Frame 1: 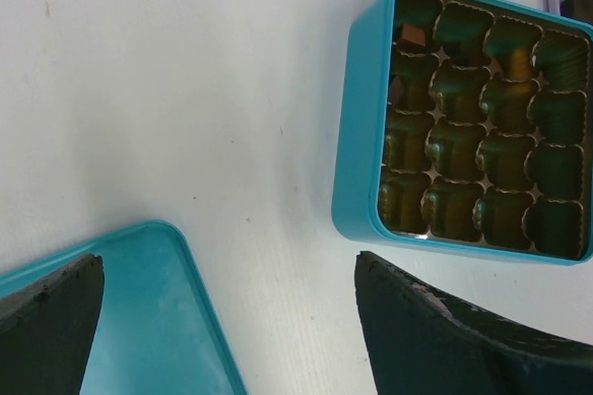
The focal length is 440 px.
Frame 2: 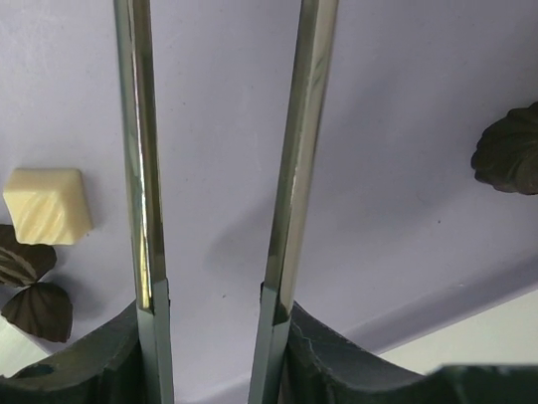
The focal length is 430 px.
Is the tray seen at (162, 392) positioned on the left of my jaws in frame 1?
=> yes
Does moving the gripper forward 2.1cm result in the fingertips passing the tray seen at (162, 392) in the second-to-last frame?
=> yes
